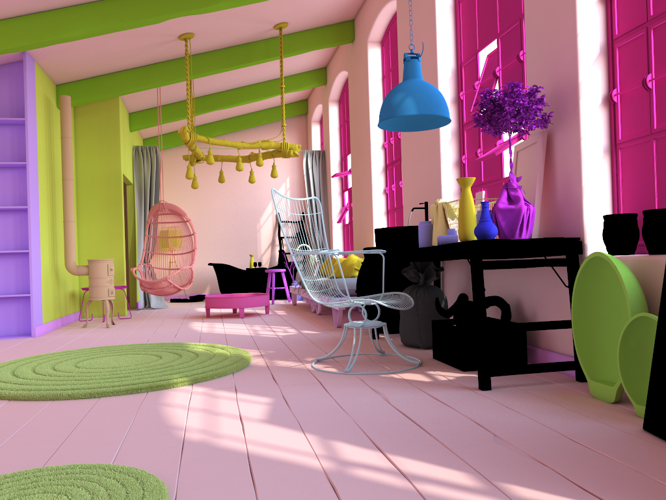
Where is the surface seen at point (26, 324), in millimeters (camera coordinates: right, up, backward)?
(-3383, -748, -6364)

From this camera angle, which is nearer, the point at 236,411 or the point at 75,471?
the point at 75,471

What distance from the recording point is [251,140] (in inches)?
476

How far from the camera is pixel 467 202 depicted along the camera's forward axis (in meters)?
3.44

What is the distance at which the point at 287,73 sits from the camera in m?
9.89

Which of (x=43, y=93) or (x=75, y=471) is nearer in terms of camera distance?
(x=75, y=471)

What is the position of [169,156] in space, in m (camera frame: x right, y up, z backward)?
(-3.33, 2.03, -11.74)

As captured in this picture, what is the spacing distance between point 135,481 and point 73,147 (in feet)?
24.3

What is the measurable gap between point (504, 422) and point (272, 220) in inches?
392

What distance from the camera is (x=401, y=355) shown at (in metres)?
3.90

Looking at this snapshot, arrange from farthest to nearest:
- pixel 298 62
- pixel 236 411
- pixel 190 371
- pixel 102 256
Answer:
pixel 298 62 → pixel 102 256 → pixel 190 371 → pixel 236 411

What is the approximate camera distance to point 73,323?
753cm

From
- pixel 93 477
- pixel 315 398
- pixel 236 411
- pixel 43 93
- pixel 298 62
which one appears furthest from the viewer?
pixel 298 62

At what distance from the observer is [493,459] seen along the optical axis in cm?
208

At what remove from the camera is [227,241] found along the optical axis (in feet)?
39.2

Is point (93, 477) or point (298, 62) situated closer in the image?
point (93, 477)

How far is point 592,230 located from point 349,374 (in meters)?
1.69

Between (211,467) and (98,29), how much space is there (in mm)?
4957

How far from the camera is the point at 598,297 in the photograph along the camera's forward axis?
9.89 feet

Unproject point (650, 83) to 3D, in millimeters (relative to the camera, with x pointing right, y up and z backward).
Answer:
(1666, 911, -3030)

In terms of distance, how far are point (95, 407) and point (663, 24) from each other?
354cm

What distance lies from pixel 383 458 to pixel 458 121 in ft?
12.9

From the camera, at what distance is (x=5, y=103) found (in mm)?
6346
